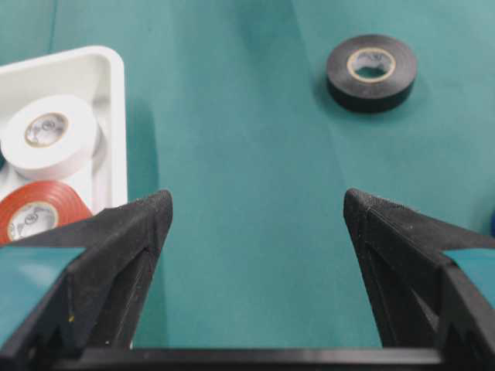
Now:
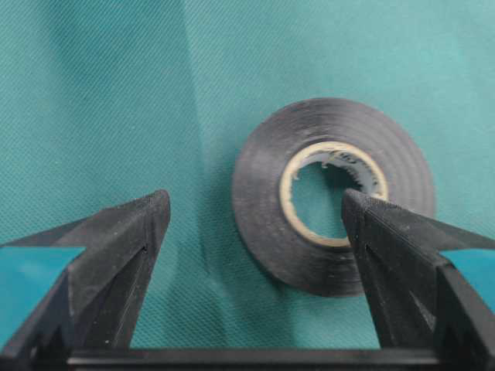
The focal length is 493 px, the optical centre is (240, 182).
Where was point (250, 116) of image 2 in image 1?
[328, 54]
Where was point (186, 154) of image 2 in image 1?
[302, 70]
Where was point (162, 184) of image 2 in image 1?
[292, 81]
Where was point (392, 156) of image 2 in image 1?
[392, 50]
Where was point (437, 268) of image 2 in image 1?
on the gripper
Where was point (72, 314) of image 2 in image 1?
on the gripper
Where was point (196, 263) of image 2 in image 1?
[311, 106]
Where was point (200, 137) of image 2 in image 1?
[307, 64]
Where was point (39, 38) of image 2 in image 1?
[233, 39]
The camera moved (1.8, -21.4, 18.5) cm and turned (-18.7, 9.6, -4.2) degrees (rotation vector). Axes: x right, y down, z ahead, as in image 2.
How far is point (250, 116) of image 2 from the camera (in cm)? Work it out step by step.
Match in image 1: (328, 54)
Lens distortion: small
Corrected for the turn = (328, 54) rotated by (18.7, -9.6, 4.2) degrees = (268, -132)
Shift in y = -132 - 116 = -248 px
Pixels from centre = -132 - 182 = -314 px
Depth = (focal length * move down - pixels from centre * move ahead) / shift = (493 * (-21.4) - (-314) * 18.5) / (-248) = (-10550.2 - (-5809)) / (-248) = -4741.2 / (-248) = 19.1 cm
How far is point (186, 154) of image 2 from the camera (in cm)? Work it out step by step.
Match in image 1: (302, 70)
Lens distortion: small
Corrected for the turn = (302, 70) rotated by (18.7, -9.6, 4.2) degrees = (237, -116)
Shift in y = -116 - 154 = -270 px
Pixels from centre = -116 - 182 = -298 px
Depth = (focal length * move down - pixels from centre * move ahead) / shift = (493 * (-21.4) - (-298) * 18.5) / (-270) = (-10550.2 - (-5513)) / (-270) = -5037.2 / (-270) = 18.7 cm
